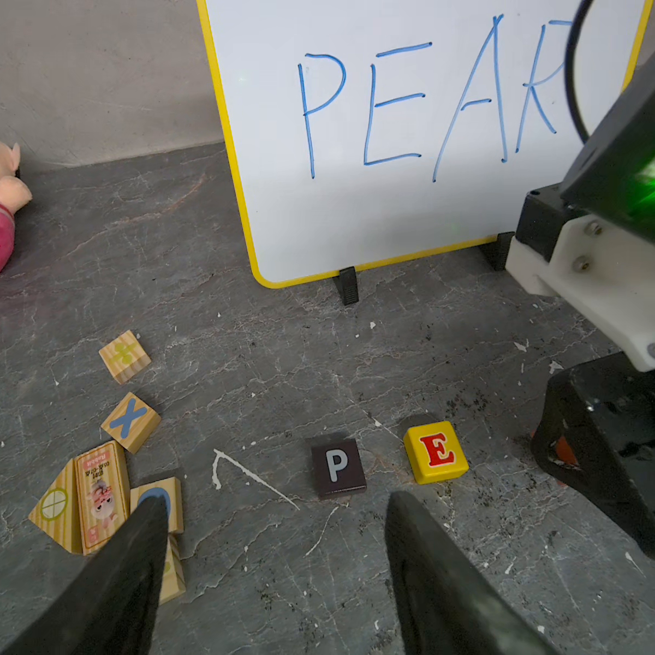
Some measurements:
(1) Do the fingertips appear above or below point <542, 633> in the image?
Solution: Above
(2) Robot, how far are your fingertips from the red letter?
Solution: ~6.8 inches
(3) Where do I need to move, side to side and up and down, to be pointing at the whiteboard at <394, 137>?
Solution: Right by 3.4 inches, then up by 2.9 inches
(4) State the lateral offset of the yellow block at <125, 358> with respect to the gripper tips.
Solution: Left by 4.8 inches
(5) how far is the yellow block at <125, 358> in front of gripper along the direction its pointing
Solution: ~7.3 inches
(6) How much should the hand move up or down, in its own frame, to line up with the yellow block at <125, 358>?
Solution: Down by 3.0 inches
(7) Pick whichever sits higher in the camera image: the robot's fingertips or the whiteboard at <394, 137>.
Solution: The whiteboard at <394, 137>
